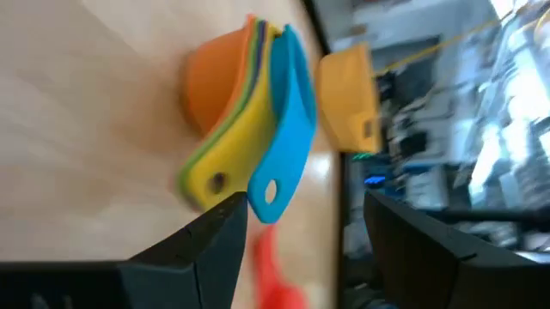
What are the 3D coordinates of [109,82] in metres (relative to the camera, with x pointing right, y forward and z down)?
(-0.082, 0.135, -0.036)

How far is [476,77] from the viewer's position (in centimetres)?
399.0

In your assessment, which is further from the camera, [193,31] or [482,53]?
[482,53]

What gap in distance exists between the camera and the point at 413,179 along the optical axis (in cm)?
458.3

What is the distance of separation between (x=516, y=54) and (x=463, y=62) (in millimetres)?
597

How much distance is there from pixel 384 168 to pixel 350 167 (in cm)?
451.3

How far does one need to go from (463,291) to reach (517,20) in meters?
5.170

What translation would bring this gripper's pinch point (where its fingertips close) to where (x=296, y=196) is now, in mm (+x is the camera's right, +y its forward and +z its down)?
(15, 256, 32)

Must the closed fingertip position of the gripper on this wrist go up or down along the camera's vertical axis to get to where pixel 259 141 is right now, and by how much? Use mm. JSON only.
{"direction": "up", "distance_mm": 27}

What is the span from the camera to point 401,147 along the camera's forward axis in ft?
15.016

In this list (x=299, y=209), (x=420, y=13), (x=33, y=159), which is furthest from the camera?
(x=420, y=13)

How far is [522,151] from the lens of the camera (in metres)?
3.769

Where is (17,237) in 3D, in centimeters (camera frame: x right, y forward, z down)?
(-9.3, 9.8, 2.9)

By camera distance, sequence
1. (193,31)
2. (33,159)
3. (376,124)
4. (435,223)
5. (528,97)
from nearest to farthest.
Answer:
(435,223)
(33,159)
(193,31)
(376,124)
(528,97)

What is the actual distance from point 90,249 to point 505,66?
5066 mm

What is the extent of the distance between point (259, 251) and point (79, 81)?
0.194 metres

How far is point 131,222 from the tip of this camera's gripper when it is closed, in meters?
0.091

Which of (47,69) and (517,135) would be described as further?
(517,135)

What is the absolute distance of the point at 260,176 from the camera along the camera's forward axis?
0.386 ft

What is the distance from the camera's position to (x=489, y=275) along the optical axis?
0.050m

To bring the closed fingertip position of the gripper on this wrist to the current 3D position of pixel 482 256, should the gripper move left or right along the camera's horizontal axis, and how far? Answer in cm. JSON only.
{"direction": "right", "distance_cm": 3.4}

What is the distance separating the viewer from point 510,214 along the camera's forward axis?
830mm

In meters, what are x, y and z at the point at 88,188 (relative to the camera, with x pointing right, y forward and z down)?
(-0.084, 0.122, 0.014)

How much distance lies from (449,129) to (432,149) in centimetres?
39.1

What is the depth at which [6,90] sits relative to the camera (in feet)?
0.323

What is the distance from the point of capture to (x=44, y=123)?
0.108 meters
